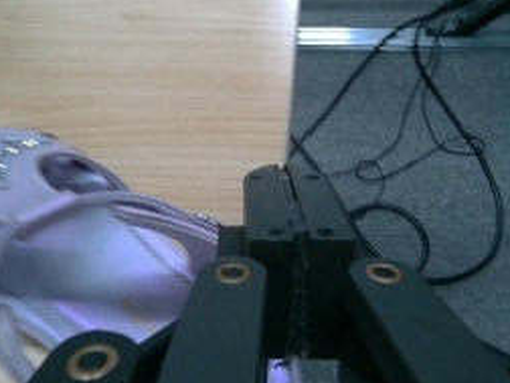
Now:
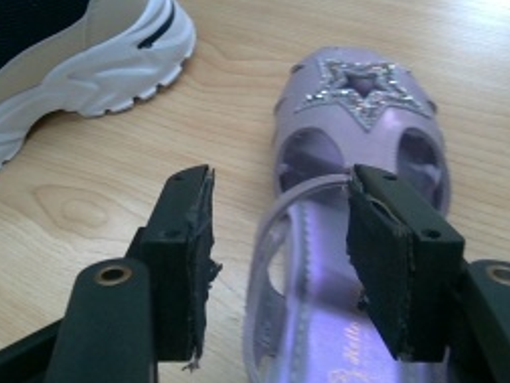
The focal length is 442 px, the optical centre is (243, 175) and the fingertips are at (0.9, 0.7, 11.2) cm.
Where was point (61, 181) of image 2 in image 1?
out of view
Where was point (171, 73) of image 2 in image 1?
out of view
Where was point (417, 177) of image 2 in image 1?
[85, 186]
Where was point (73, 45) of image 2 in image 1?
out of view
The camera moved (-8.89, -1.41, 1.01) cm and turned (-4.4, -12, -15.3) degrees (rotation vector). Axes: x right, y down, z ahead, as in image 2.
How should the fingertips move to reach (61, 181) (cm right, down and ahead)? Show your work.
In image 1: out of view, so can't triangulate
Depth ≈ 21.7 cm
Right of the camera = (x − centre x) × depth ÷ focal length = (61 − 243) × 21.7 ÷ 442 = -8.9 cm
Down from the camera = (y − centre y) × depth ÷ focal length = (181 − 175) × 21.7 ÷ 442 = 0.3 cm
Offset = (right, down, depth) − fingertips = (-8.9, 0.3, 21.7) − (0.9, 0.7, 11.2) = (-9.8, -0.4, 10.5) cm
Between the fingers? no
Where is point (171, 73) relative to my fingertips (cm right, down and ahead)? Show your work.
In image 1: out of view, so can't triangulate
Depth ≈ 24.0 cm
Right of the camera = (x − centre x) × depth ÷ focal length = (171 − 243) × 24.0 ÷ 442 = -3.9 cm
Down from the camera = (y − centre y) × depth ÷ focal length = (73 − 175) × 24.0 ÷ 442 = -5.5 cm
Offset = (right, down, depth) − fingertips = (-3.9, -5.5, 24.0) − (0.9, 0.7, 11.2) = (-4.8, -6.2, 12.8) cm
Between the fingers? no
